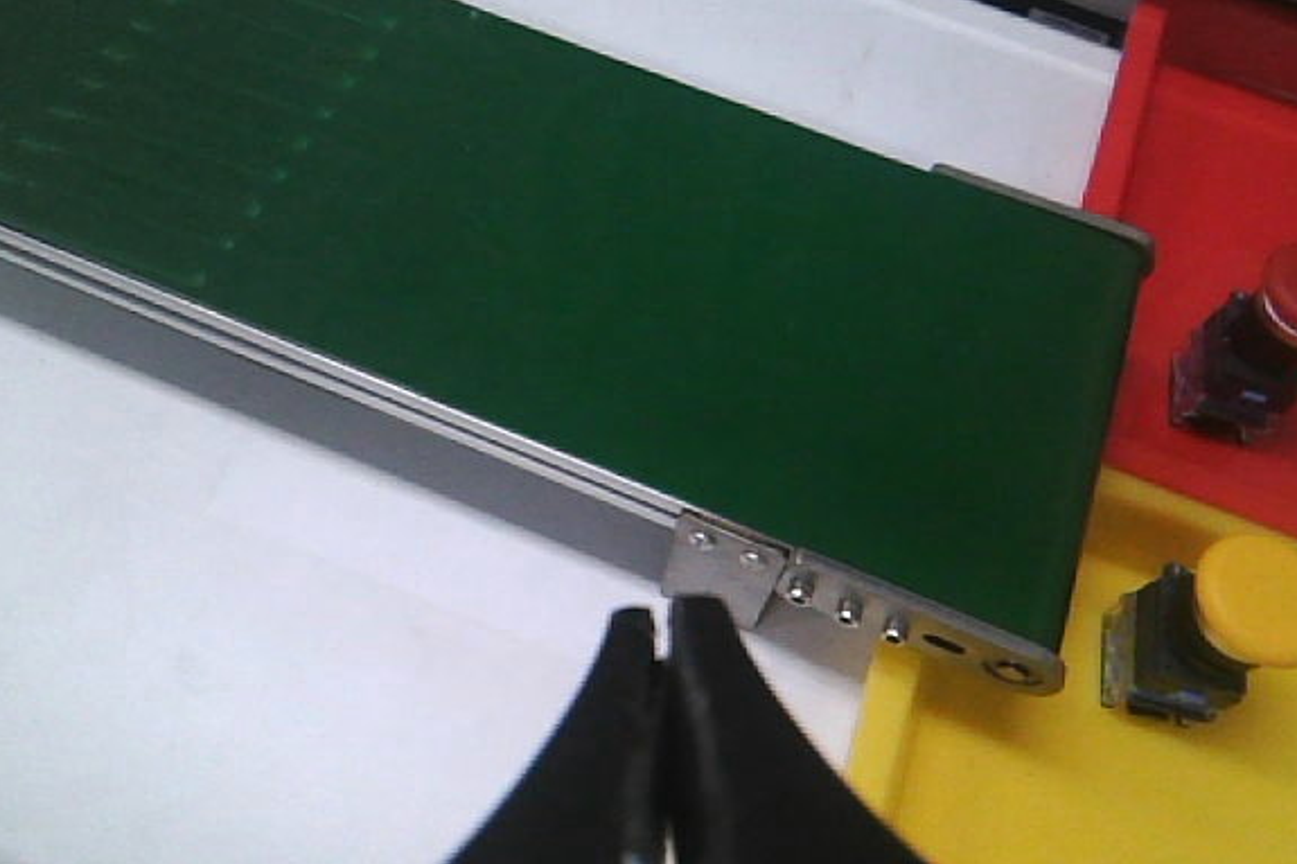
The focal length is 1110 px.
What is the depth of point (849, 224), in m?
0.369
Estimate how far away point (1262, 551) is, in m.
0.316
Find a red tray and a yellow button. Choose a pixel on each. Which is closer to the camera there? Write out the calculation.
Red tray: pixel (1246, 131), depth: about 49.8 cm
Yellow button: pixel (1262, 598), depth: about 31.0 cm
Comparison: 31.0 < 49.8
Closer: yellow button
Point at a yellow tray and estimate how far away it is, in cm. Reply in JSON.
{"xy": [1110, 831], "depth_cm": 34.8}
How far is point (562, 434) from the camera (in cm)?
32.3
